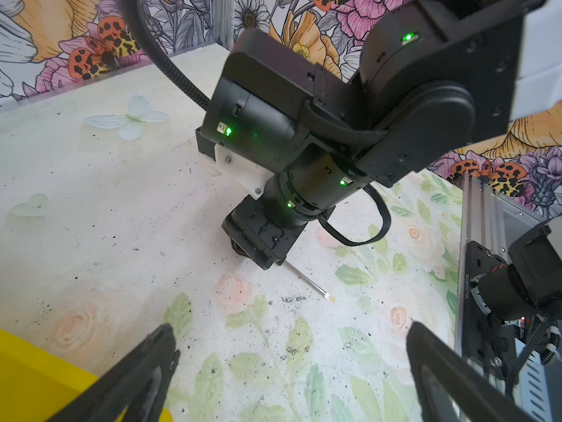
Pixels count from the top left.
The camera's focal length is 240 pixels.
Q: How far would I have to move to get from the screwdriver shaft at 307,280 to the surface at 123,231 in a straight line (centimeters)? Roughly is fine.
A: ~24 cm
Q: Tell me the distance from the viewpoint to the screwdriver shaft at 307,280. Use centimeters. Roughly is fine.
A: The depth is 32 cm.
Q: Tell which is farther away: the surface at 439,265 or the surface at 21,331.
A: I'd go with the surface at 439,265.
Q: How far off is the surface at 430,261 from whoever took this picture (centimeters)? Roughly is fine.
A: Depth: 38 cm.
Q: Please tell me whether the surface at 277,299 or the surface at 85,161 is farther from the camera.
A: The surface at 85,161 lies farther out.
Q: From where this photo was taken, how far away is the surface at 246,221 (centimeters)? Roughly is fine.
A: Somewhere near 23 cm.
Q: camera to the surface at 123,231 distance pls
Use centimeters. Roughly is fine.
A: 31 cm, roughly.
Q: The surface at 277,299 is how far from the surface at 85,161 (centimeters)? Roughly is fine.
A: That's roughly 32 cm.
